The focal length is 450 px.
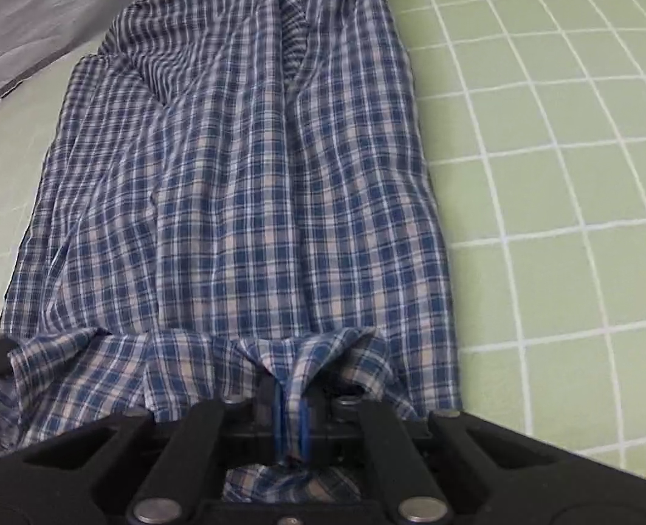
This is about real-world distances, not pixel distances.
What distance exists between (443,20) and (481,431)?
0.268 metres

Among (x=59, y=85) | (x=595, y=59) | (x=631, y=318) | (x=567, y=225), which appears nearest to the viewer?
(x=631, y=318)

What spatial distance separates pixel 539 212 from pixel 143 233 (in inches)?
7.54

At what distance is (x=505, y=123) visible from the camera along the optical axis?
0.216 metres

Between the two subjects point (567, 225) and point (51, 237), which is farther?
point (51, 237)

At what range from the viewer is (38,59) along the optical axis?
0.429 metres

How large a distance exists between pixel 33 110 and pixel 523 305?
48.6 centimetres

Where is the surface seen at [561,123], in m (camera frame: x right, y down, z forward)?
(0.124, -0.072, 0.205)

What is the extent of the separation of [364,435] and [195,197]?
0.150 metres

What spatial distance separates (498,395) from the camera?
0.536 ft

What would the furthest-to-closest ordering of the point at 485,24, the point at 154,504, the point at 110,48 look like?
the point at 110,48
the point at 485,24
the point at 154,504

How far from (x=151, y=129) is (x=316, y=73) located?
0.331 ft

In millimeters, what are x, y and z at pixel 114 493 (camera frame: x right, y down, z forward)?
(-34, 38, 62)

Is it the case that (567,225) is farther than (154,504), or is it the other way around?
(567,225)

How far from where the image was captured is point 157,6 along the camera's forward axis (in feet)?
1.060

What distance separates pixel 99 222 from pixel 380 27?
0.193 m

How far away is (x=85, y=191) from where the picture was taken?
254 millimetres

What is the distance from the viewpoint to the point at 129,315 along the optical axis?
20.9 centimetres

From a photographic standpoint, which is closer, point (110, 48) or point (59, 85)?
point (110, 48)

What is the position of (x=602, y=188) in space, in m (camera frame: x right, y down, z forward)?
(0.132, -0.035, 0.184)

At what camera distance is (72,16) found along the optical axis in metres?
0.389

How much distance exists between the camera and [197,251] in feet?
0.643

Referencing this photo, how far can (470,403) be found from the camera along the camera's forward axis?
0.166 m
